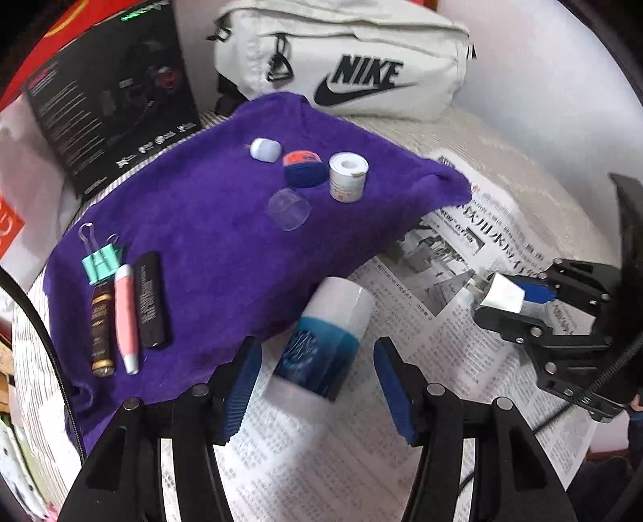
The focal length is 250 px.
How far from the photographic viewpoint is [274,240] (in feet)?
0.59

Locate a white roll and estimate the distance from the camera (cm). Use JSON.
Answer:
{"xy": [348, 175], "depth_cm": 17.0}

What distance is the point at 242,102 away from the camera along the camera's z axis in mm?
302

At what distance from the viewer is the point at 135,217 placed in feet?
0.64

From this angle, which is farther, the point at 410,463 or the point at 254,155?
the point at 254,155

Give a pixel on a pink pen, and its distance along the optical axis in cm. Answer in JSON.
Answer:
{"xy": [127, 317], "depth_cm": 13.7}

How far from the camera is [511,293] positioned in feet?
0.44

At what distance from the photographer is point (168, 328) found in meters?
0.14

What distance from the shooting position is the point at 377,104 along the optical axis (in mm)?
260

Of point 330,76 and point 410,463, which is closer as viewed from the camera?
point 410,463

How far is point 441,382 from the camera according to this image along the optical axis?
0.13 meters

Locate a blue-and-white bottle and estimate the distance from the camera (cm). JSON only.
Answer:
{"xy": [328, 337], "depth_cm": 11.6}

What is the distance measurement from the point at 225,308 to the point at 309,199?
110mm

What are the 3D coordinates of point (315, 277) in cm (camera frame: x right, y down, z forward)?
(-0.2, -0.1, 16.4)

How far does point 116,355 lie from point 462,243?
294mm

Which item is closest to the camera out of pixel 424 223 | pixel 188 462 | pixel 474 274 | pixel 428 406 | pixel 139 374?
pixel 188 462

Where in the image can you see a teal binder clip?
(101, 261)

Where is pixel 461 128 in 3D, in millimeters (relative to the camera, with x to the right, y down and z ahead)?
(235, -246, 298)

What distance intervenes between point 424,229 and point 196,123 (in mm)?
329

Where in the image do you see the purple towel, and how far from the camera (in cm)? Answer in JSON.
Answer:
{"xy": [209, 225], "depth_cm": 18.7}

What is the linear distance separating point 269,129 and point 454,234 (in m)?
0.22

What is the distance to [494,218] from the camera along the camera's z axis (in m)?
0.20
